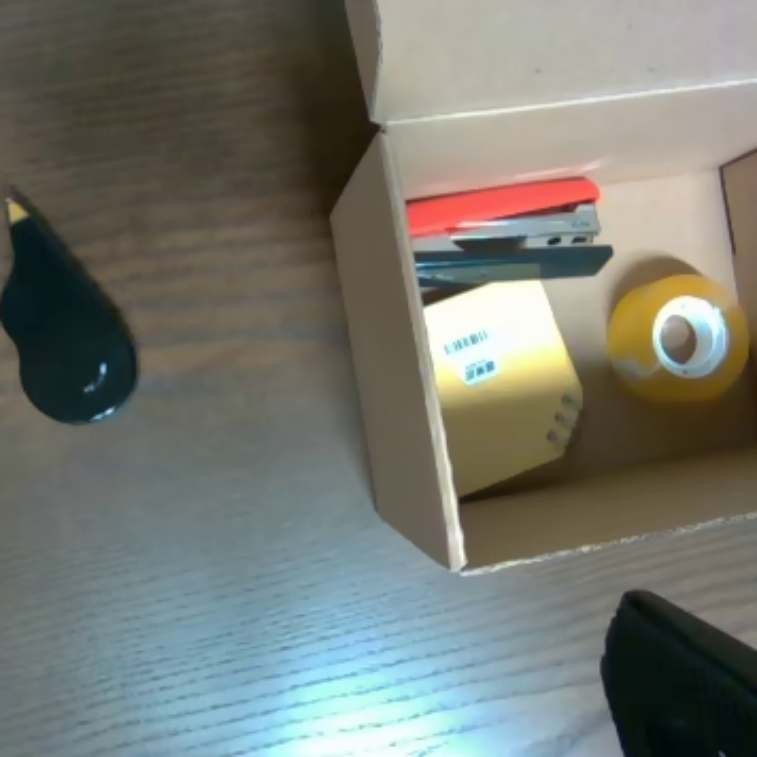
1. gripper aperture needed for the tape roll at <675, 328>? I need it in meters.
roughly 0.059 meters
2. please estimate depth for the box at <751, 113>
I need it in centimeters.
It's roughly 24.9 centimeters from the lens.
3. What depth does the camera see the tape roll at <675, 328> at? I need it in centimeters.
It's about 30.2 centimeters away.
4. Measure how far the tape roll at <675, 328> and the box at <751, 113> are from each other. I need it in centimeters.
Roughly 9.1 centimeters in a straight line.
